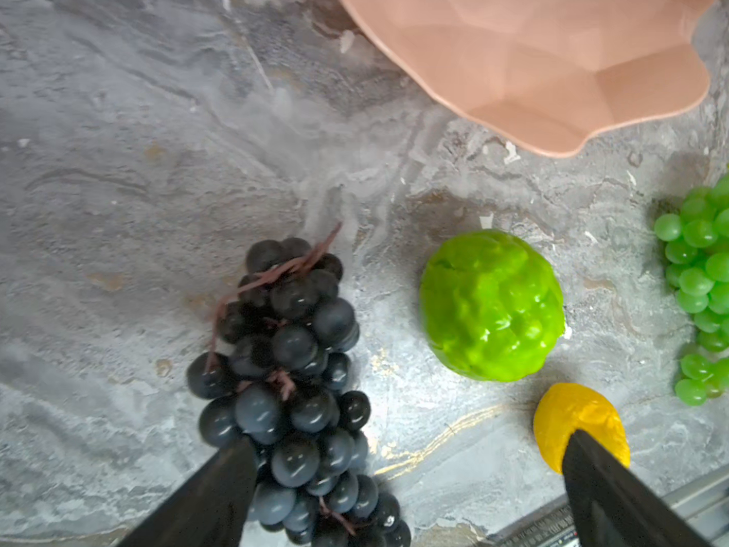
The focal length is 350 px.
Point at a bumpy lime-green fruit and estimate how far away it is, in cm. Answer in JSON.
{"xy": [491, 291], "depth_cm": 15.5}
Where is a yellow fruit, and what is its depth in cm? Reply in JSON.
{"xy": [573, 409], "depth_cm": 20.8}
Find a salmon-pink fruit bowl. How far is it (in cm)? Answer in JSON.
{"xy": [543, 36], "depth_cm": 21.3}
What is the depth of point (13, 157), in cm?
15.7
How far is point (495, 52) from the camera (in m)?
0.21
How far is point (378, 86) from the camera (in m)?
0.20
